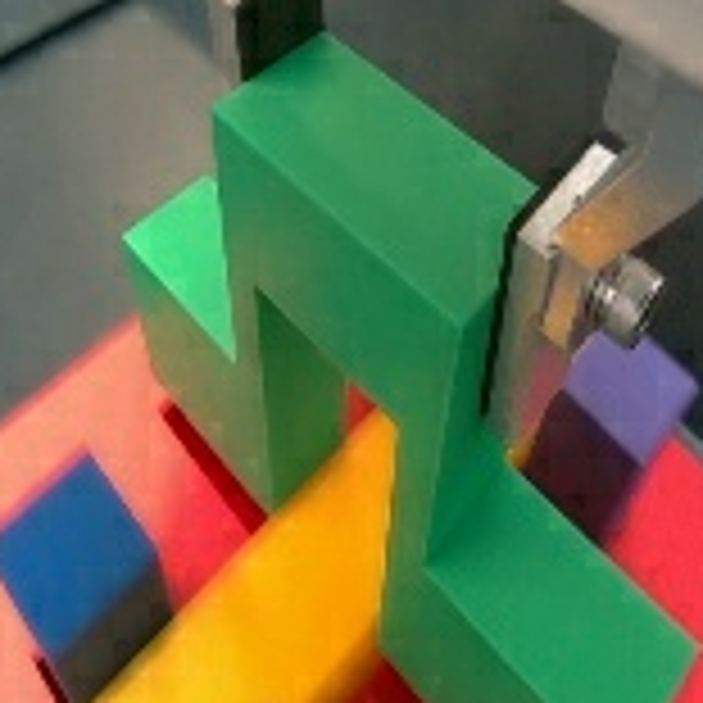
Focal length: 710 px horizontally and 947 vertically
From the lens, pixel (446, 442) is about 0.132 metres away.
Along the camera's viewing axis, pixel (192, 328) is 0.194 metres out.
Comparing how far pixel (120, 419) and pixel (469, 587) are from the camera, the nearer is pixel (469, 587).
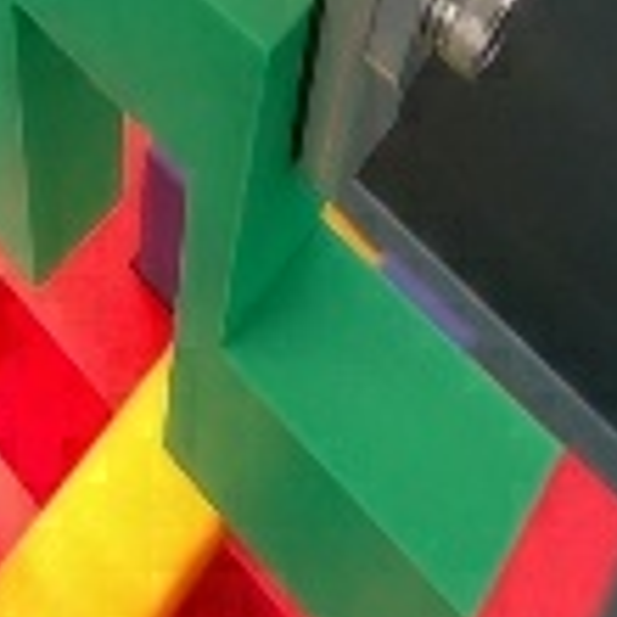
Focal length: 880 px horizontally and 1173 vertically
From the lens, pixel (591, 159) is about 0.343 metres away.
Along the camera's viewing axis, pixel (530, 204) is 0.366 metres out.
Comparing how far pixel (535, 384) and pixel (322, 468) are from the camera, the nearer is pixel (322, 468).
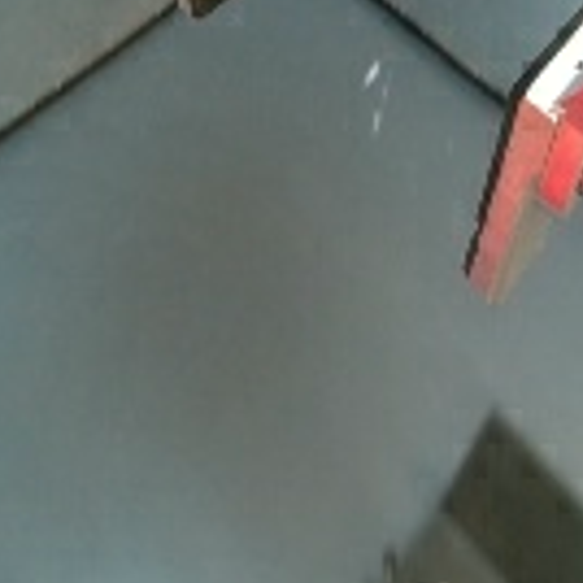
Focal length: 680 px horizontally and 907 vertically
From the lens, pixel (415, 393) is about 0.321 metres away.
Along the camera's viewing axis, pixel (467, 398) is 0.320 metres out.
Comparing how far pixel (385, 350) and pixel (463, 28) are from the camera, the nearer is pixel (385, 350).
